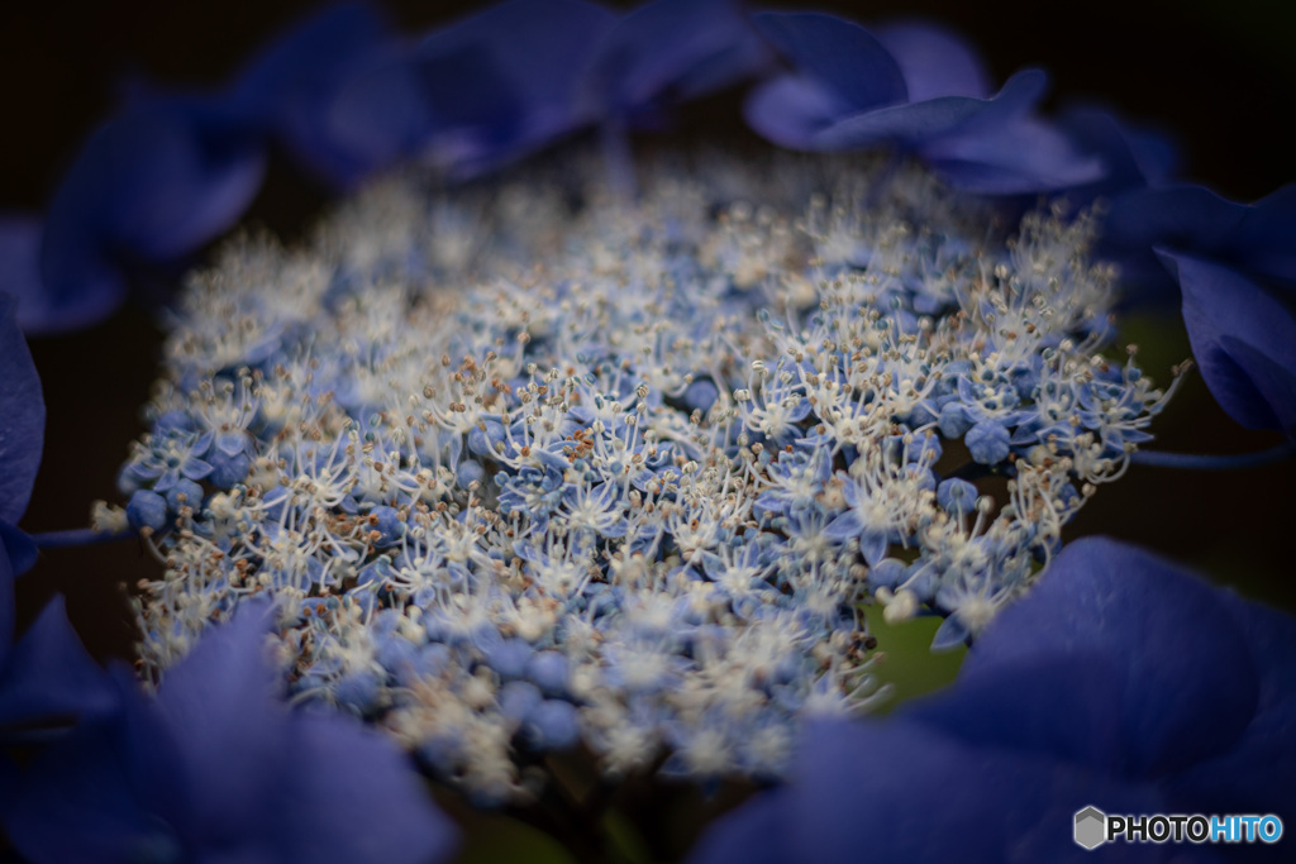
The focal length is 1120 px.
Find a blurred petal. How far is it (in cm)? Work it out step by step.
Position in the image: (1140, 644)
Edge pixels: (1034, 587), (1249, 719)
Span in the image = sqrt((1249 - 1034)^2 + (719 - 587)^2) = 252 px
Physical span ≈ 1.8 cm
Distance from the camera = focal length * physical span / span in the image = 1120 * 1.8 / 252 = 8.0 cm
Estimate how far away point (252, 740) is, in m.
0.07
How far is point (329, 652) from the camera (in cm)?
8.4
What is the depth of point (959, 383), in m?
0.10
